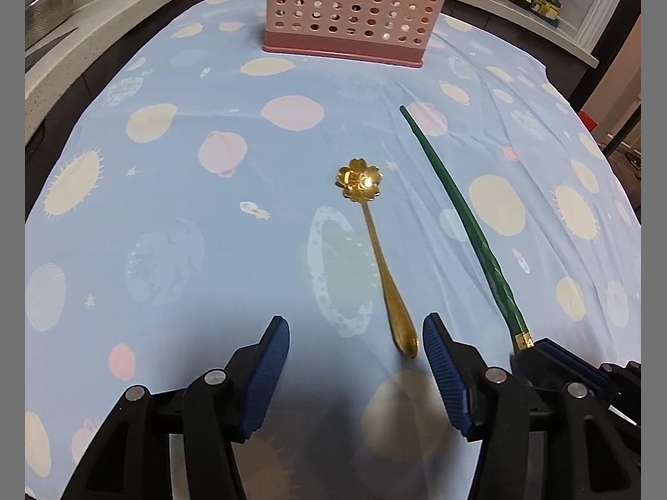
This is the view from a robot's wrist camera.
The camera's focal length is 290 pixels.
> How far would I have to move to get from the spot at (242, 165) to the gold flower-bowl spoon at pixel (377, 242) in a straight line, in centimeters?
roughly 9.8cm
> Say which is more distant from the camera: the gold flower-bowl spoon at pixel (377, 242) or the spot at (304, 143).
the spot at (304, 143)
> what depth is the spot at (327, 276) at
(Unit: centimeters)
roughly 14.9cm
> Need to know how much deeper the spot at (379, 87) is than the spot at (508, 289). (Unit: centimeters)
roughly 8.3cm
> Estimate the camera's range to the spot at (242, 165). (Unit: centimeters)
roughly 17.7cm
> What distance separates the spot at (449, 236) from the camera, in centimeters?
roughly 16.9cm
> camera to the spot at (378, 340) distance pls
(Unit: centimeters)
roughly 13.6cm
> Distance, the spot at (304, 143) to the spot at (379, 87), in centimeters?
roughly 10.9cm
